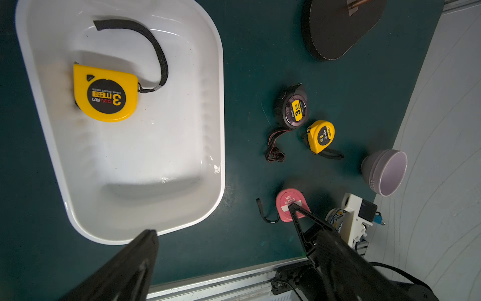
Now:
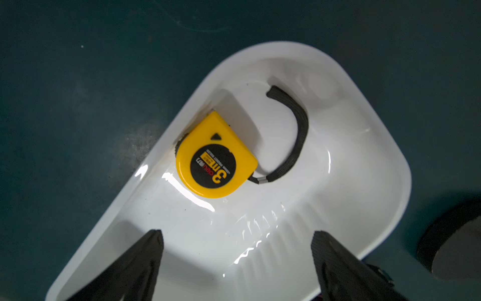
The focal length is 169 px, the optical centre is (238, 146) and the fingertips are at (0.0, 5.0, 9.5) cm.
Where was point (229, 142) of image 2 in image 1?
[101, 74]
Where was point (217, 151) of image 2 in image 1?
[99, 85]
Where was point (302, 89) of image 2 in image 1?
[115, 8]
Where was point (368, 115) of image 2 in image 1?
out of view
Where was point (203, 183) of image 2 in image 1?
[111, 111]
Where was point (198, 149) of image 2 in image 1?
[87, 92]
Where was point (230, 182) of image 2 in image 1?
[127, 98]
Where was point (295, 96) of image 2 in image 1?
[118, 17]
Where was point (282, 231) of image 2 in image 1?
[205, 110]
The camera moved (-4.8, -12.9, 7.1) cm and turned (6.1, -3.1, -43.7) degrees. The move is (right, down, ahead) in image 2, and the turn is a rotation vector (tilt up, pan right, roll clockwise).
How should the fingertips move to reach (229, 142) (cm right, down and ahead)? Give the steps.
Match in image 1: (101, 74)
Lens distortion: small
With the camera's turn undone = (101, 74) rotated by (-6.1, 3.1, 43.7) degrees = (195, 31)
Parallax in y = 31 - 142 = -111 px
Pixels from centre = 31 - 146 = -115 px
Depth = (focal length * move down - pixels from centre * move ahead) / parallax = (169 * (-12.9) - (-115) * 7.1) / (-111) = (-2180.1 - (-816.5)) / (-111) = -1363.6 / (-111) = 12.3 cm
Right of the camera = (x - centre x) * depth / focal length = (229 - 238) * 12.3 / 169 = -0.7 cm
Down from the camera = (y - centre y) * depth / focal length = (142 - 146) * 12.3 / 169 = -0.3 cm
Offset = (right, down, depth) - fingertips = (-0.7, -0.3, 12.3) - (0.0, 5.0, 9.5) = (-0.7, -5.3, 2.8) cm
Is that point where the fingertips would close? no
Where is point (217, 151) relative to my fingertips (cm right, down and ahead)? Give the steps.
Match in image 1: (99, 85)
Lens distortion: small
With the camera's turn undone = (99, 85) rotated by (-6.1, 3.1, 43.7) degrees = (186, 37)
Parallax in y = 37 - 151 = -114 px
Pixels from centre = 37 - 146 = -109 px
Depth = (focal length * move down - pixels from centre * move ahead) / parallax = (169 * (-12.9) - (-109) * 7.1) / (-114) = (-2180.1 - (-773.9)) / (-114) = -1406.2 / (-114) = 12.3 cm
Right of the camera = (x - centre x) * depth / focal length = (217 - 238) * 12.3 / 169 = -1.5 cm
Down from the camera = (y - centre y) * depth / focal length = (151 - 146) * 12.3 / 169 = 0.4 cm
Offset = (right, down, depth) - fingertips = (-1.5, 0.4, 12.3) - (0.0, 5.0, 9.5) = (-1.5, -4.6, 2.8) cm
Is that point where the fingertips would close? no
